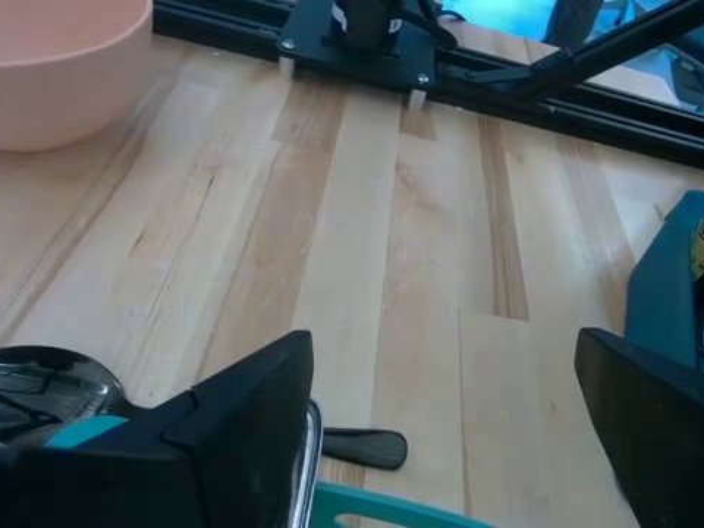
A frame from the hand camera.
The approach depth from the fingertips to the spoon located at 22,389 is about 0.048 m.
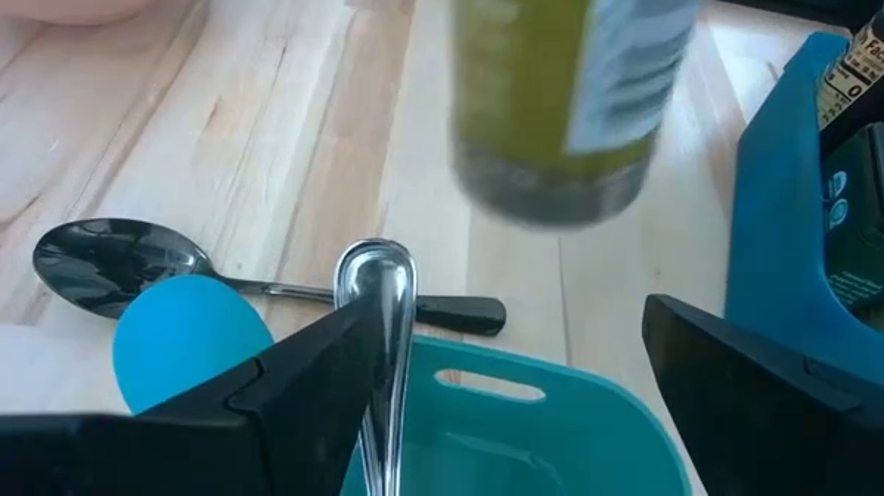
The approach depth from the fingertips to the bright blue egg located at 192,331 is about 0.013 m.
